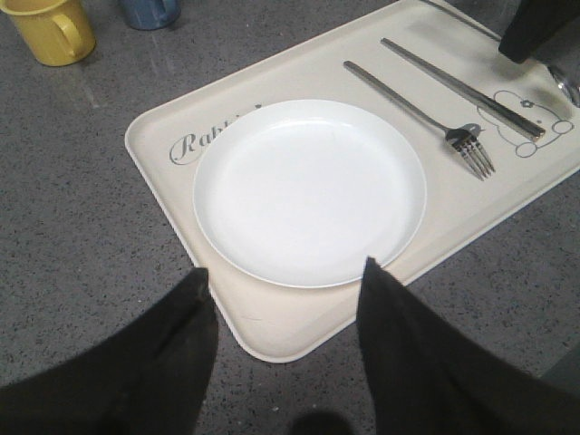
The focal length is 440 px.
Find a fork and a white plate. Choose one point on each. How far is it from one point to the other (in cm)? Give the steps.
Fork: at (462, 140), depth ≈ 37.5 cm
White plate: at (309, 188), depth ≈ 36.9 cm
Difference in the image plane ≈ 13.5 cm
Depth difference = 37.5 − 36.9 = 0.6 cm
Straight-line distance = √(difference in the image plane² + depth difference²) = √(13.5² + 0.6²) = 13.5 cm
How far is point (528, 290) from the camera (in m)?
0.31
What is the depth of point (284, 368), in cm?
28.9
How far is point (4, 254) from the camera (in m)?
0.35
